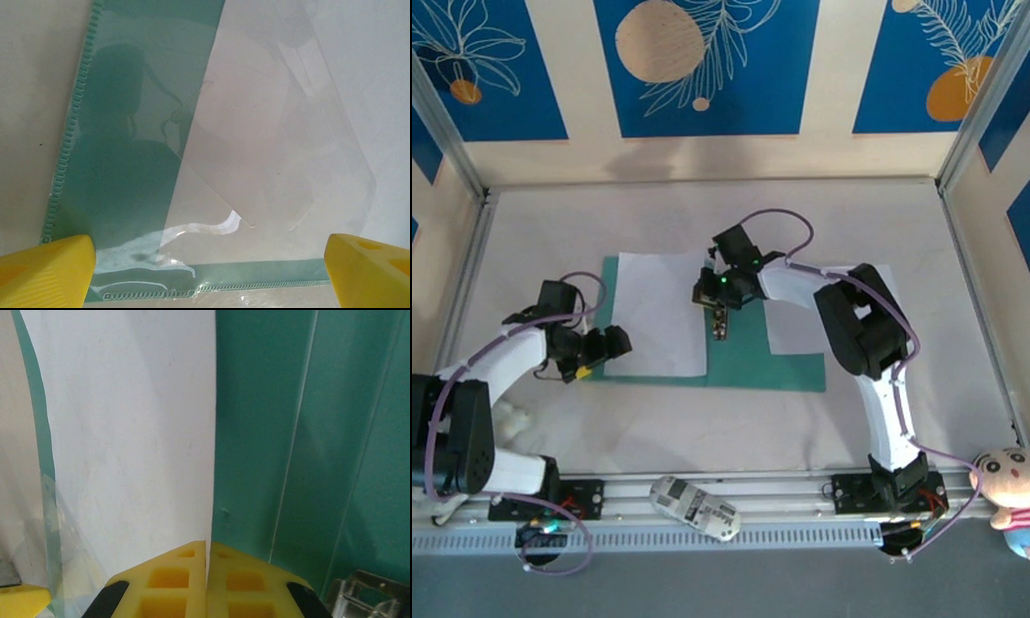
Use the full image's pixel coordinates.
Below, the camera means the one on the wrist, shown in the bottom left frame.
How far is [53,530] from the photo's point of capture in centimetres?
24.3

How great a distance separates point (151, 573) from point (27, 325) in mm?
224

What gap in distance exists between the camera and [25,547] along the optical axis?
325 mm

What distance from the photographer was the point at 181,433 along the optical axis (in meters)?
0.111

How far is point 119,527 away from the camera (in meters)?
0.159

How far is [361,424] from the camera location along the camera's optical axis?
69 millimetres

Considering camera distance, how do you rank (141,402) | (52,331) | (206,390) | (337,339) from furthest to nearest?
(52,331) > (141,402) > (206,390) > (337,339)

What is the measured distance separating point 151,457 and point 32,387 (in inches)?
6.34

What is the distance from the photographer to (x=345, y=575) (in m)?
0.078

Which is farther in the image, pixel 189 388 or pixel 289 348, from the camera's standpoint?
pixel 189 388

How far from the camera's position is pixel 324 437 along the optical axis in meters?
0.075

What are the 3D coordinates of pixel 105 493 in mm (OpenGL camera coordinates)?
(-63, -19, -163)

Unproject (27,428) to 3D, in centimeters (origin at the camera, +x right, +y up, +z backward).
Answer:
(-17.2, 3.5, -24.3)

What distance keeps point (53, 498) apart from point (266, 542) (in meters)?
0.208

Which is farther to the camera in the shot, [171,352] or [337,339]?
[171,352]

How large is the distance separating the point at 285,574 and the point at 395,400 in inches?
2.09

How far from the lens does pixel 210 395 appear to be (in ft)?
0.322
